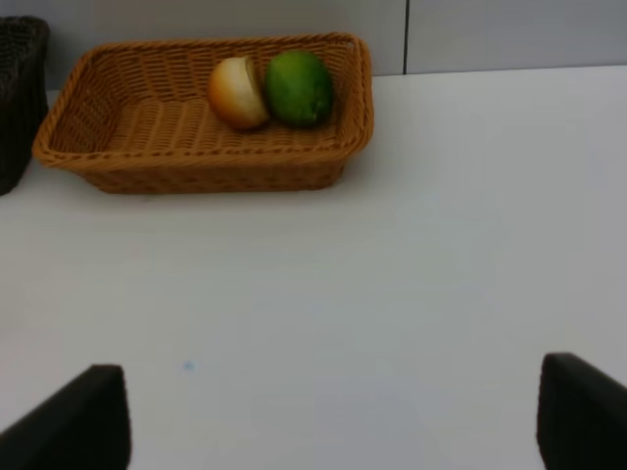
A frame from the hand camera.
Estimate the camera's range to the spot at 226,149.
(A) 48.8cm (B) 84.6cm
A
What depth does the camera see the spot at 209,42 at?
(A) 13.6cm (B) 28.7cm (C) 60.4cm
C
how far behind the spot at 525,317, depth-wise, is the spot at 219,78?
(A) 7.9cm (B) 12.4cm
B
